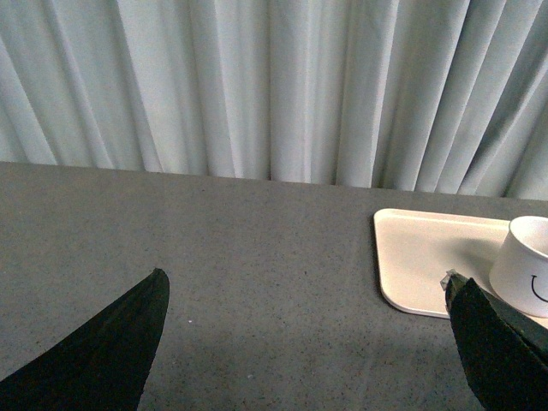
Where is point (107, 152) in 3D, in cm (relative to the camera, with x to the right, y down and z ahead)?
(-34.6, -12.0, 70.7)

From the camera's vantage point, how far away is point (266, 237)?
52.2cm

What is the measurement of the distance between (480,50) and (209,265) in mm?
492

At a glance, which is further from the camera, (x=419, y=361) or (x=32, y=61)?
(x=32, y=61)

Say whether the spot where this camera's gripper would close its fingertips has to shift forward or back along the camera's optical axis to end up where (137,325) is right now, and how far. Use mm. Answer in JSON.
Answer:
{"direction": "back", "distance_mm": 21}

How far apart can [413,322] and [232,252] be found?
25.0 cm

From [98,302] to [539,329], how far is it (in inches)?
16.99

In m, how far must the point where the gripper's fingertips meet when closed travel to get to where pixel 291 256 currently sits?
0.383

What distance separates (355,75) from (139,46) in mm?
358

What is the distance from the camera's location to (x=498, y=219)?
0.559 meters

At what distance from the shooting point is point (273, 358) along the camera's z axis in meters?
0.343

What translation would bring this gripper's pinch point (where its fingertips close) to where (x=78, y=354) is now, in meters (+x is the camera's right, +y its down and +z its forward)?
(-0.047, 0.007, -0.035)

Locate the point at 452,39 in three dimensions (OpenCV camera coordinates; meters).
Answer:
(0.258, -0.246, 0.488)

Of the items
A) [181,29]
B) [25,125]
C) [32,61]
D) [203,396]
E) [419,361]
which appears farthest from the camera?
[25,125]

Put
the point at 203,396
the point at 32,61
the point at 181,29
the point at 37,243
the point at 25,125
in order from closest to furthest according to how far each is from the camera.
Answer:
the point at 203,396
the point at 37,243
the point at 181,29
the point at 32,61
the point at 25,125

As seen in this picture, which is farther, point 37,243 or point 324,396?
point 37,243

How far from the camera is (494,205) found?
0.615 m

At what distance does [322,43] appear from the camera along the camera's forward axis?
558 millimetres

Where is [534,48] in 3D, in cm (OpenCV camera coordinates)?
(37.8, -23.5, 49.1)

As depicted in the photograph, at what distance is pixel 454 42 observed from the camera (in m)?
0.491

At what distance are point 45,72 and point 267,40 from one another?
41.8 cm

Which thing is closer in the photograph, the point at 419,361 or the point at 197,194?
the point at 419,361

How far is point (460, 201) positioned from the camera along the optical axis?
0.624m

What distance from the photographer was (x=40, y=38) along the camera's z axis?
1.939ft

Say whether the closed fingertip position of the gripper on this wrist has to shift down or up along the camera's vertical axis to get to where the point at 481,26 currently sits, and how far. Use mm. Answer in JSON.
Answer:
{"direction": "up", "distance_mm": 278}

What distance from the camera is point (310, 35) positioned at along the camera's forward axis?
0.529 m

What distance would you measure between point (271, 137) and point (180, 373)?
44.1cm
